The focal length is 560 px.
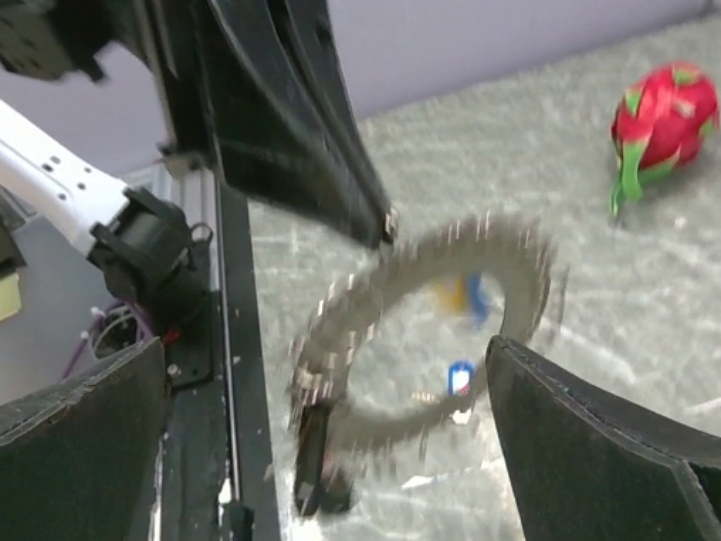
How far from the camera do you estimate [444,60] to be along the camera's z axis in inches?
30.53

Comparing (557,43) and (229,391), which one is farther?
(557,43)

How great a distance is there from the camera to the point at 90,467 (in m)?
0.103

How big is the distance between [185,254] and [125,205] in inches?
3.27

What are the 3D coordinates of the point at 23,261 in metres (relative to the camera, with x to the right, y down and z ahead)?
(-0.440, -0.011, 0.711)

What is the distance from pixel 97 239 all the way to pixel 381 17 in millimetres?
458

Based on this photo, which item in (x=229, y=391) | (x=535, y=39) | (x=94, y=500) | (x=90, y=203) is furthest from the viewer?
(x=535, y=39)

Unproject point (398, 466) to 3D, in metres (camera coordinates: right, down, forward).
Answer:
(0.030, 0.159, 0.450)

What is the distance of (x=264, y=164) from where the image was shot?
0.742ft

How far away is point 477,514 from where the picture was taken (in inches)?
16.35

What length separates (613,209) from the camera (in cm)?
56.8

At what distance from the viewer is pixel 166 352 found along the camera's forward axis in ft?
1.844

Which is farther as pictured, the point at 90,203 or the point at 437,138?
the point at 437,138

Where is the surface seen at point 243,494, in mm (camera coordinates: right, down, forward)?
(-99, 189, 463)

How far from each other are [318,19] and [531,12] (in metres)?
0.650

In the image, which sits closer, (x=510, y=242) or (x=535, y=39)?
(x=510, y=242)

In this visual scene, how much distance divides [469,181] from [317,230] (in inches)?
7.28

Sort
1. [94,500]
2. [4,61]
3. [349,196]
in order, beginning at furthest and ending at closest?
[4,61], [349,196], [94,500]

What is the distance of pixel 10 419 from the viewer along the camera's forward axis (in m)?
0.088

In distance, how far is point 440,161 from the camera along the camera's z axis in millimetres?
685

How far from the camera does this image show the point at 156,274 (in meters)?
0.501

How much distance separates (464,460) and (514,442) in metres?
0.339

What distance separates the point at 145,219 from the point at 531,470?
45.6 cm
